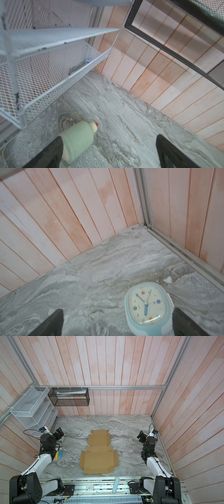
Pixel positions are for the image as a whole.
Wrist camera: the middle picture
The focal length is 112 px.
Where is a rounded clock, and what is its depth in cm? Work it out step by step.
Position in the image: (148, 310)
Edges: (125, 314), (174, 306)
Size in the image = sqrt((174 - 125)**2 + (314 - 306)**2) = 50 px
Physical size ~ 9.8 cm
Distance = focal length * physical size / size in the image = 112 * 9.8 / 50 = 22.0 cm
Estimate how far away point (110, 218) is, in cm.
49.7
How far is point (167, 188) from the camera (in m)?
0.344
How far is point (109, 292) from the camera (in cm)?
32.7
